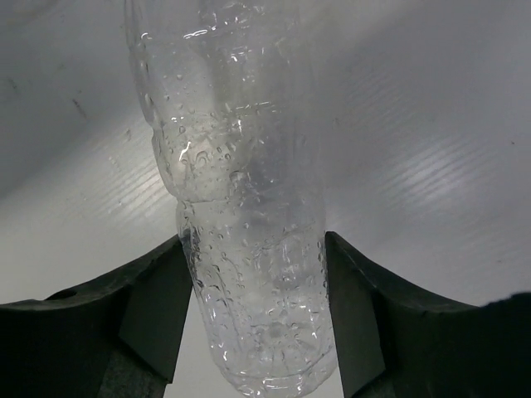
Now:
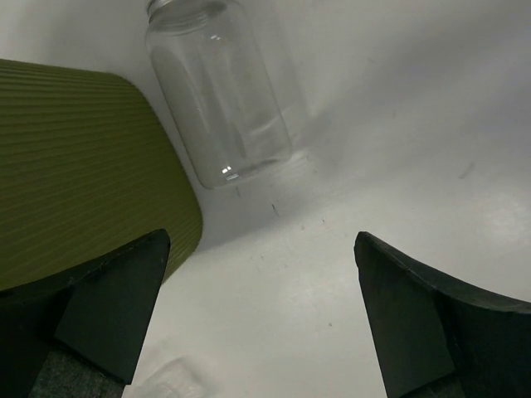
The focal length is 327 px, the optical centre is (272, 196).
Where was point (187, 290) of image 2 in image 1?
out of view
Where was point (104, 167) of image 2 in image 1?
out of view
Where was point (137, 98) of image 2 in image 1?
out of view
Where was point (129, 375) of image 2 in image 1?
on the gripper
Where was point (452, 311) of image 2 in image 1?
on the gripper
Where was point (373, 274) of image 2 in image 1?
on the gripper
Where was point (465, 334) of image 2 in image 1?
on the gripper
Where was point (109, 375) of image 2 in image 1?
on the gripper
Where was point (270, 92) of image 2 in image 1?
out of view
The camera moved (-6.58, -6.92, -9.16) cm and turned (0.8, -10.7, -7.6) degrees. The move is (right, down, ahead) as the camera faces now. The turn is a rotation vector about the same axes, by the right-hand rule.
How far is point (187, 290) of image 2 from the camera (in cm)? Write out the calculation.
Match in image 1: out of view, so can't triangulate
Depth ≈ 34.2 cm
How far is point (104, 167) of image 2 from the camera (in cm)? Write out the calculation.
Match in image 1: out of view, so can't triangulate
Depth ≈ 21.3 cm
